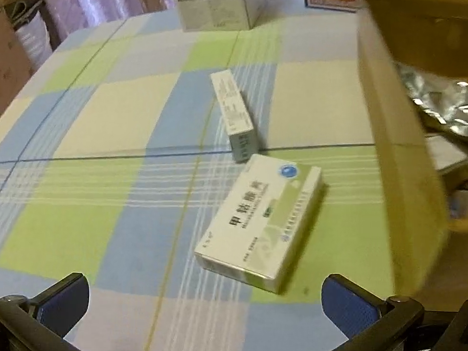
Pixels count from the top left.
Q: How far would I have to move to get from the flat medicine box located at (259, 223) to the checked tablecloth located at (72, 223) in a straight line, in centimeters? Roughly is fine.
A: The straight-line distance between the flat medicine box located at (259, 223) and the checked tablecloth is 21 centimetres.
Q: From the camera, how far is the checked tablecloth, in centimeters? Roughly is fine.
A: Judging by eye, the checked tablecloth is 37 centimetres from the camera.
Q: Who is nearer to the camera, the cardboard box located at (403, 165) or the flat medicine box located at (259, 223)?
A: Of the cardboard box located at (403, 165) and the flat medicine box located at (259, 223), the lower depth value goes to the cardboard box.
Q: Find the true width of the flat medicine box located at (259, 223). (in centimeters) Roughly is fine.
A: The flat medicine box located at (259, 223) is approximately 8 centimetres in width.
